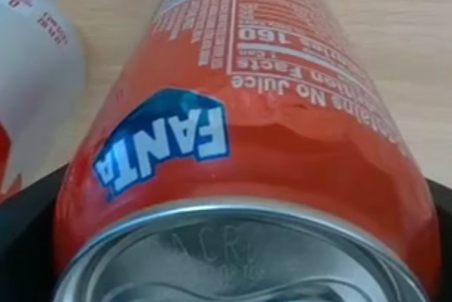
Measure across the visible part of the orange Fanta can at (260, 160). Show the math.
Physical size ~ 5.4 cm
Opposite edges: (73, 160), (414, 160)
Size in pixels = 414 - 73 = 341 px
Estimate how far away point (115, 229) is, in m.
0.063
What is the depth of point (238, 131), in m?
0.066
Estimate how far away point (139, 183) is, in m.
0.066
